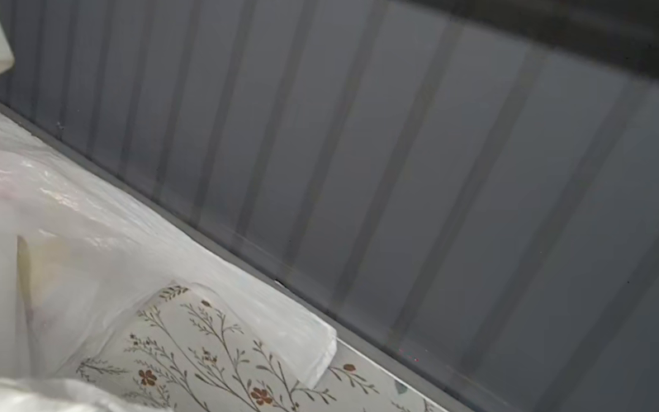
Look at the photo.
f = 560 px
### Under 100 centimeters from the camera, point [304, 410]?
yes

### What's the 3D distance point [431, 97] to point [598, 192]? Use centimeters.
12.2 centimeters

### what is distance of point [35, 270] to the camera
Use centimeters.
44.3 centimeters

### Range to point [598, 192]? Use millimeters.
477 millimeters

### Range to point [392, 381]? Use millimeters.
532 millimeters

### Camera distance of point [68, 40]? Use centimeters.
62.5 centimeters

